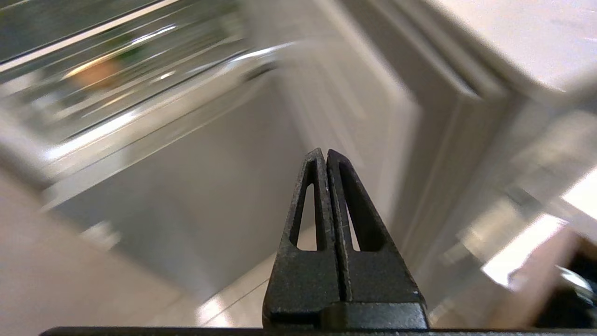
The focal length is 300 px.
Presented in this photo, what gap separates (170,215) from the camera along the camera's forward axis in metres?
0.779

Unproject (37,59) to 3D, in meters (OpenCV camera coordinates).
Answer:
(-0.436, -0.181, 0.495)

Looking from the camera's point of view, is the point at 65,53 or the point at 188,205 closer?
the point at 65,53

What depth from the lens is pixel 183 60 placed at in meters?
0.657

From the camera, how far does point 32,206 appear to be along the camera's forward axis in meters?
0.647

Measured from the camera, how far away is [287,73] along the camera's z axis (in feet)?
2.260

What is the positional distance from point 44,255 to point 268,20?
30.69 inches

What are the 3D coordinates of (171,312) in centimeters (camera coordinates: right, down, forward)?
(-51.9, 58.3, 120.1)

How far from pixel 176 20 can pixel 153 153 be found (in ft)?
0.912

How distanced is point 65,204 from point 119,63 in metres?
0.296

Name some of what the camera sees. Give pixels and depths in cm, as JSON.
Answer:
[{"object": "pepper", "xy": [128, 52], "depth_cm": 58.3}]

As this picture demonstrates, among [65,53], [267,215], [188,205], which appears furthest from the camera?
[267,215]

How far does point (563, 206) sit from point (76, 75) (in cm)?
80.9

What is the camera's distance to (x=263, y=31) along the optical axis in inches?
26.04

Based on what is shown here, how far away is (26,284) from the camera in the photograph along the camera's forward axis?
760mm

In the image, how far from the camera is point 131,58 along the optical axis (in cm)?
59.4

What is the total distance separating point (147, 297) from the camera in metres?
1.098

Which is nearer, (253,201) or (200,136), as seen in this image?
(200,136)
